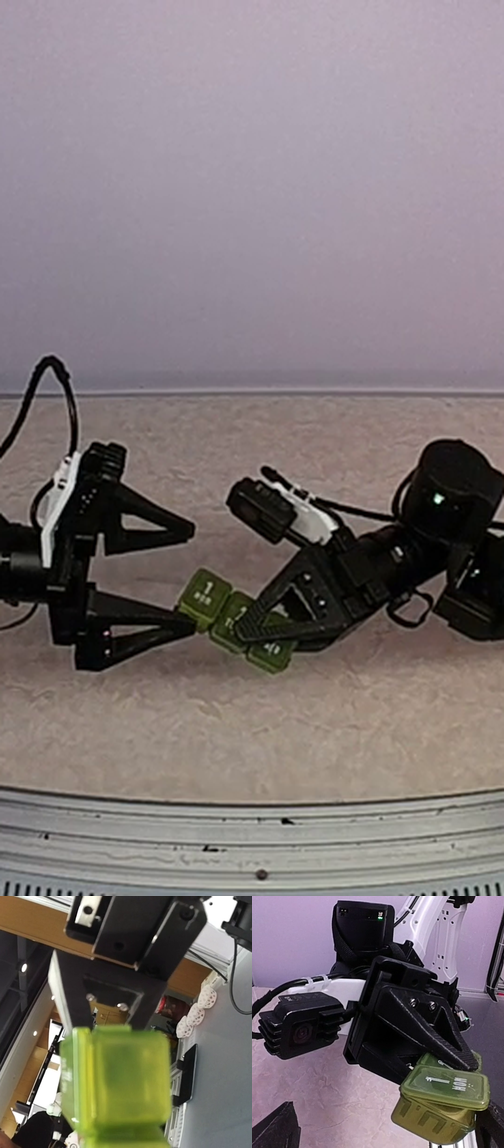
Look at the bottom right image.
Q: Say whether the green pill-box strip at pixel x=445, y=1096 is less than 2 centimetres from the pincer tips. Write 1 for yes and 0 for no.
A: 0
